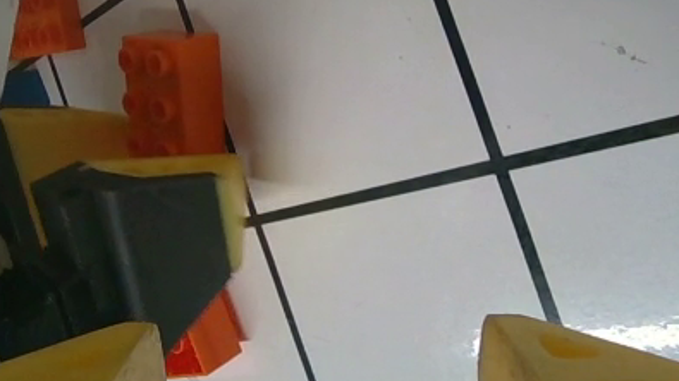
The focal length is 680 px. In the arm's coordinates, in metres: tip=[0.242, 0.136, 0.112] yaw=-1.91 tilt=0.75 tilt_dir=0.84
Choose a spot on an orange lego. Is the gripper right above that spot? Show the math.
Orange lego: pixel (50, 24)
Going straight down, the gripper lands at: (580, 177)
Error right in the picture ≈ -0.219 m
Error up in the picture ≈ 0.031 m
Picture right, in the arm's axes = (cos(yaw), sin(yaw)) = (cos(-1.91), sin(-1.91)) = (-0.333, -0.943)
Picture up, in the arm's axes = (-sin(yaw), cos(yaw)) = (0.943, -0.333)
Move = error right × picture right + error up × picture up = -0.219 × (-0.333, -0.943) + 0.031 × (0.943, -0.333) = (0.102, 0.196) m
Goal = tip + move = (0.242, 0.136) + (0.102, 0.196) = (0.344, 0.332) m
Distance to move = √(0.102² + 0.196²) = 0.221 m
Lined up (within 0.02 m)? 0.221 ≥ 0.02, so no
